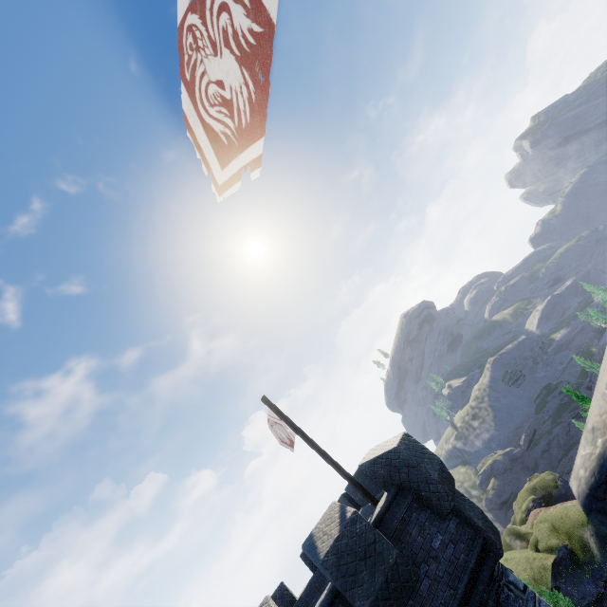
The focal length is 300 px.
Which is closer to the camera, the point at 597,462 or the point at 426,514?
the point at 597,462

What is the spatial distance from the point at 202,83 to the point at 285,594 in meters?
19.1

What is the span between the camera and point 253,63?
8.90ft

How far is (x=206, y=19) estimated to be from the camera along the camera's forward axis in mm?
2863

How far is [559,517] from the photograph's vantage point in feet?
117

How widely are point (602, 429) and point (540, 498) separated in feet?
272

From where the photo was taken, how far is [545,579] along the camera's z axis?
32812mm

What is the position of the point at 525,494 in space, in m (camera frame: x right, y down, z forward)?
(44.95, 38.63, 61.34)

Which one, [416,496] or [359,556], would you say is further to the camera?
[416,496]

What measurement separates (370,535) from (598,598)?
37722 mm

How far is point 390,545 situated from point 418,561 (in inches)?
36.9

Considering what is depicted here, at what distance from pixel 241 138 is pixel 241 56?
26.5 inches

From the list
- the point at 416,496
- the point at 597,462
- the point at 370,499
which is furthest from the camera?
the point at 370,499

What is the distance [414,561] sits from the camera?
7016 millimetres

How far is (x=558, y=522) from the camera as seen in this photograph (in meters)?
35.4

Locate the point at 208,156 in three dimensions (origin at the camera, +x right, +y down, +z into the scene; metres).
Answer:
(-1.14, -1.75, 3.62)

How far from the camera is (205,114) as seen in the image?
133 inches

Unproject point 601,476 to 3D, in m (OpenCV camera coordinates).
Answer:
(0.50, 0.29, 0.51)

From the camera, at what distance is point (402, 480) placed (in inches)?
315

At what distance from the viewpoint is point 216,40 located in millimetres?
2879

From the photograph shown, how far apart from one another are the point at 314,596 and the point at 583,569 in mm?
34212

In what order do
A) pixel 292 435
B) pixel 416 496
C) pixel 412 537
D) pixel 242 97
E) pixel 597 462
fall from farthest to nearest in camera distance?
pixel 292 435 > pixel 416 496 > pixel 412 537 > pixel 242 97 > pixel 597 462

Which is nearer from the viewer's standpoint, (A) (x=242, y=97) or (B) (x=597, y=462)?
(B) (x=597, y=462)
